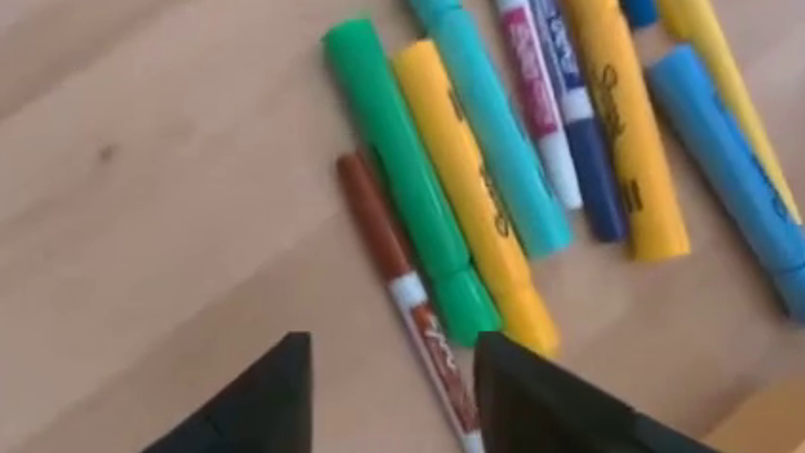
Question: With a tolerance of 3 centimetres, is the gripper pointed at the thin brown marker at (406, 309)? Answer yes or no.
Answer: no

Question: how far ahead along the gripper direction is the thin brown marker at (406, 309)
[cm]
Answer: 10.1

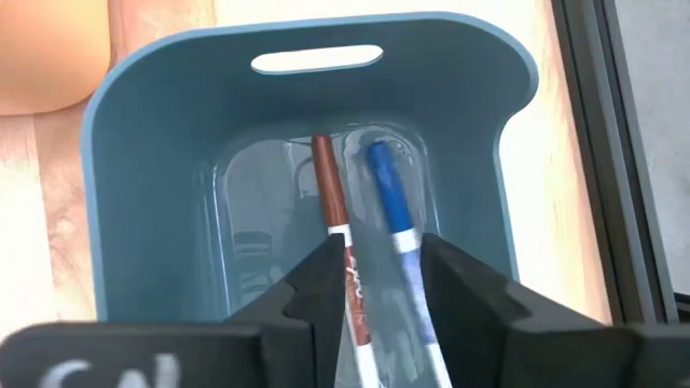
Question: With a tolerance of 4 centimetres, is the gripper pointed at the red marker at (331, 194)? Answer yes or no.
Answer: yes

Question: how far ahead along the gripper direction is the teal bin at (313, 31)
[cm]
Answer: 1.8

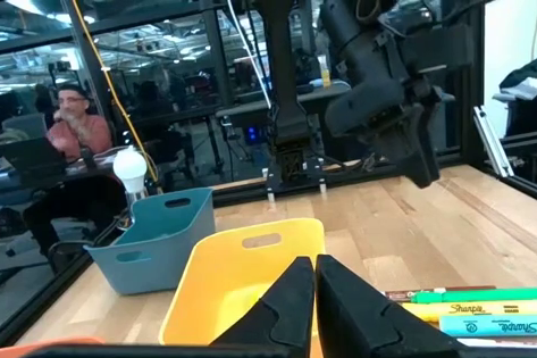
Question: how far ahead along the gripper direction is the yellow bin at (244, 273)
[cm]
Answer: 29.6

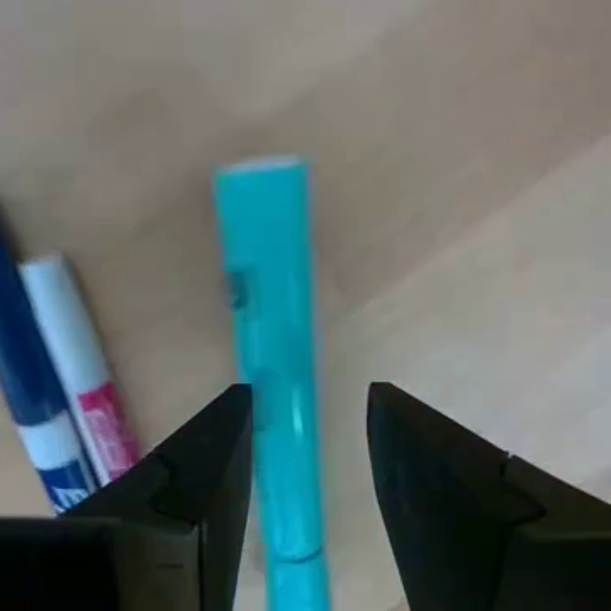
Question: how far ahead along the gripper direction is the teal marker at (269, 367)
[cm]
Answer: 1.1

